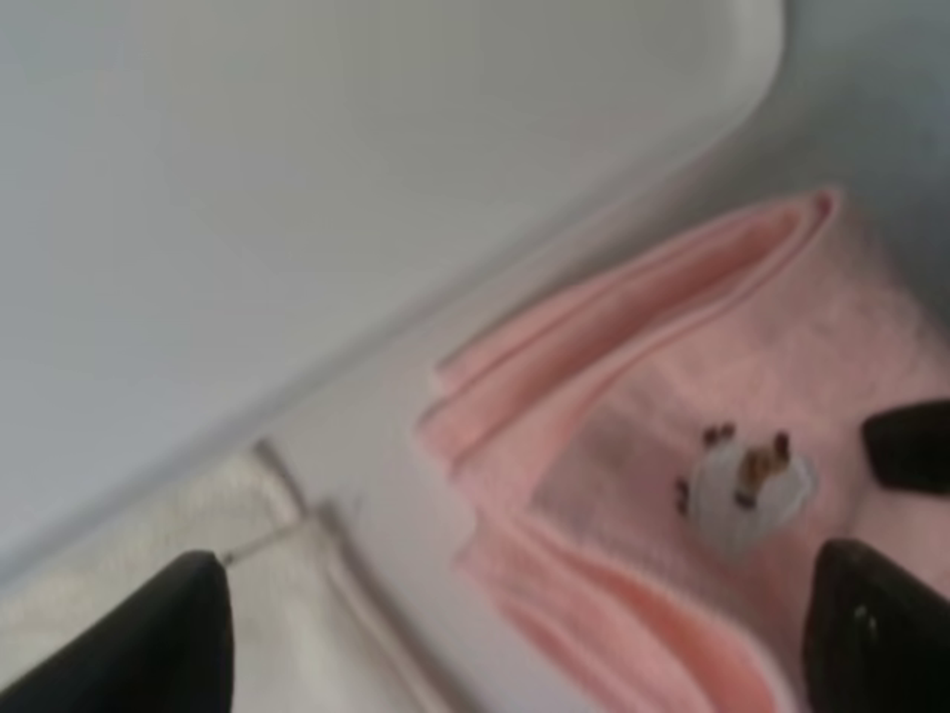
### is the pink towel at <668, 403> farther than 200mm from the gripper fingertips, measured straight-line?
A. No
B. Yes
A

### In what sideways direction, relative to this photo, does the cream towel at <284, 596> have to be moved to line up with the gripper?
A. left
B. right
B

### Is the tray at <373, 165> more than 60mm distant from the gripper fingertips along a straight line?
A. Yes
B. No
A

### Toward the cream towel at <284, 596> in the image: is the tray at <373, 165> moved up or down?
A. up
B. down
B

